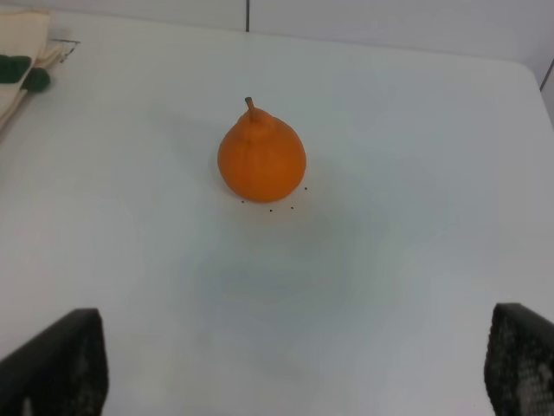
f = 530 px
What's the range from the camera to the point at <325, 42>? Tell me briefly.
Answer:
That's 689 millimeters.
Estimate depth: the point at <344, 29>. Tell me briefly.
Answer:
It's roughly 679 millimeters from the lens.
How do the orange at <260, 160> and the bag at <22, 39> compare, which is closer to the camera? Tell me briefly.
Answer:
Pretty sure it's the orange.
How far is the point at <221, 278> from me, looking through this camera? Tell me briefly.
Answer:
I'd estimate 444 millimeters.
